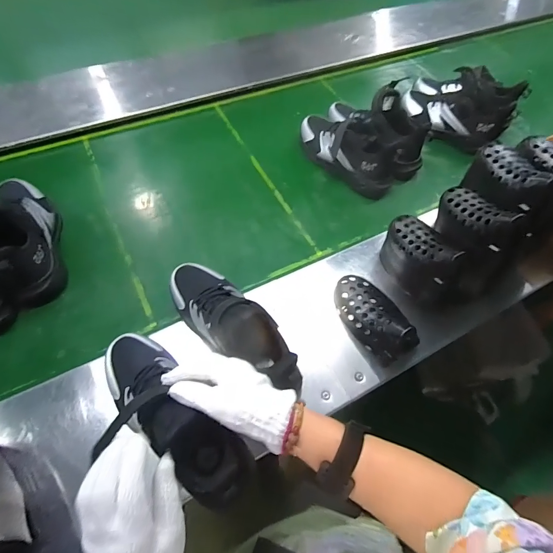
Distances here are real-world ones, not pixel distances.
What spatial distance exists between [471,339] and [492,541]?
2.663 ft

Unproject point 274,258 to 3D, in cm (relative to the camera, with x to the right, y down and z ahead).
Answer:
(-0.3, -3.6, 67.5)

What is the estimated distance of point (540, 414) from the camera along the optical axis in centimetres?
116.5

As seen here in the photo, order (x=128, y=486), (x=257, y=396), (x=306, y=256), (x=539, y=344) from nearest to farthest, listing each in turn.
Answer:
(x=128, y=486) < (x=257, y=396) < (x=306, y=256) < (x=539, y=344)

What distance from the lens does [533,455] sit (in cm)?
109.2

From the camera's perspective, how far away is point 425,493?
315 millimetres

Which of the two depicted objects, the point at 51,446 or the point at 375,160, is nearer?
the point at 51,446

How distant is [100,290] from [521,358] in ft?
3.41

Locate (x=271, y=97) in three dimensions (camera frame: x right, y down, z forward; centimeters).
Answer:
(-1.3, -47.6, 90.7)

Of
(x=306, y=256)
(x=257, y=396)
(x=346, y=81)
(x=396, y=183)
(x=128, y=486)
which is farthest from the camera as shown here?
(x=346, y=81)

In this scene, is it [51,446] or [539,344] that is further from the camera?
[539,344]

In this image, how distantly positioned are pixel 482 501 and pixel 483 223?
1.158ft

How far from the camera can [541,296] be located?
3.739ft

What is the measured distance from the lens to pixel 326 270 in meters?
0.63

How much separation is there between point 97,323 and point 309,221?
441 millimetres

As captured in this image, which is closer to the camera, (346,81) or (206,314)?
(206,314)

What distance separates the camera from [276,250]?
681 mm

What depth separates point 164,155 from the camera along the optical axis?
2.582 ft

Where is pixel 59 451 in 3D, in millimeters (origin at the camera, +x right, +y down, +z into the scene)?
(-290, 233, 455)

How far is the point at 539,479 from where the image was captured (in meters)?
1.04

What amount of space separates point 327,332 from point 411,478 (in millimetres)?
286

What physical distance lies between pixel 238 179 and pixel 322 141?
8.23 inches

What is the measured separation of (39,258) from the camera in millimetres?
556
